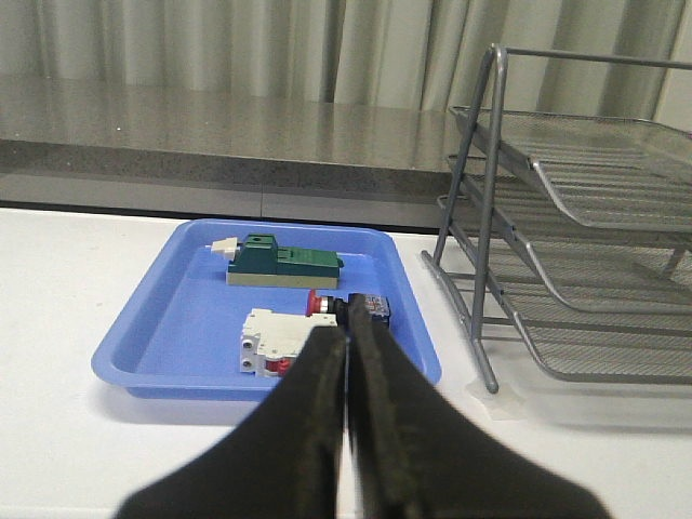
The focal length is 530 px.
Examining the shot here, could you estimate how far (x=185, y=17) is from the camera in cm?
120.5

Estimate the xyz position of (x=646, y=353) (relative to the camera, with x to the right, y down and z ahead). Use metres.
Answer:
(0.279, 0.110, 0.499)

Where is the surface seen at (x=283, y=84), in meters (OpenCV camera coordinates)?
(-0.154, -0.366, 1.292)

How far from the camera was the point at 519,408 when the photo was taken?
42.8cm

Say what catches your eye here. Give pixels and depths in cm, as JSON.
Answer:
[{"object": "white block", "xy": [273, 340], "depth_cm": 41.6}, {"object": "tray", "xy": [162, 324], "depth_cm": 48.4}]

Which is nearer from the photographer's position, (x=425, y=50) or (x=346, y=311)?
(x=346, y=311)

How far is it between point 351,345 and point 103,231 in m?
0.643

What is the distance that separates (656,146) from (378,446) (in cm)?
69.8

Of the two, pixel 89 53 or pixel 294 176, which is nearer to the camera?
pixel 294 176

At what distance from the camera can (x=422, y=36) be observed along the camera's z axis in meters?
1.230

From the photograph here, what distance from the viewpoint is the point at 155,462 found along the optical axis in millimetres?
345

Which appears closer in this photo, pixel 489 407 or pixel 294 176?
pixel 489 407

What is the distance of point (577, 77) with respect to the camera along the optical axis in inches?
52.41

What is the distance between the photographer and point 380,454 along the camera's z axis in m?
0.071

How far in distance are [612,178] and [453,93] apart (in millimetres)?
835

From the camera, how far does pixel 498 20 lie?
1270 millimetres

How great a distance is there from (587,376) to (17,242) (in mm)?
619

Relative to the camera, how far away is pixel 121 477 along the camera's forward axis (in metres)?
0.333
